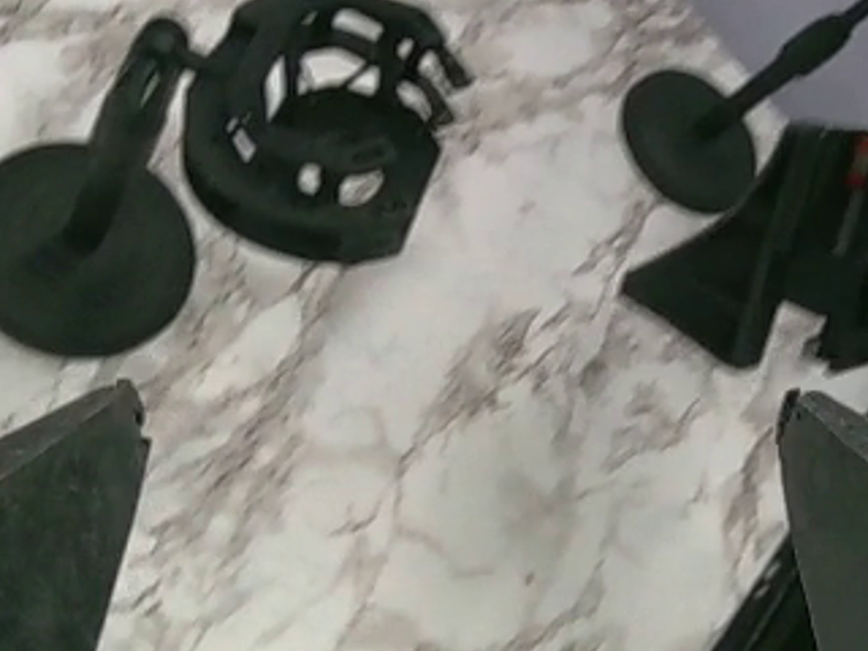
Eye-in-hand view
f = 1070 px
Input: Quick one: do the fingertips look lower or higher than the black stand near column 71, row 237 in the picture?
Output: lower
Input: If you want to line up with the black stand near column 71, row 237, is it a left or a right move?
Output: left
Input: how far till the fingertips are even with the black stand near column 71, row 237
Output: 248 millimeters
